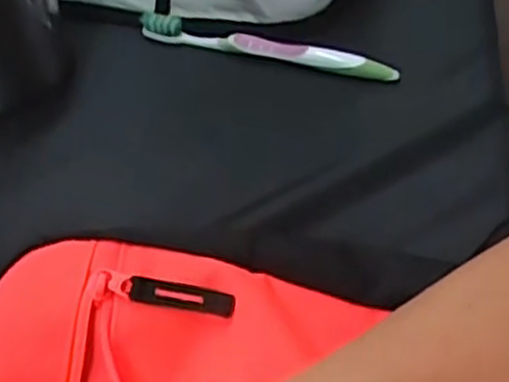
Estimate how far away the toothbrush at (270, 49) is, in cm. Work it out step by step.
Edge pixels: (141, 24), (396, 70)
True size across the view ≈ 17.9 cm
Apparent size = √((396 − 141)² + (70 − 24)²) = 259 px
Focal length ≈ 760 px
Distance = focal length × true size ÷ apparent size = 760 × 17.9 ÷ 259 = 52.5 cm
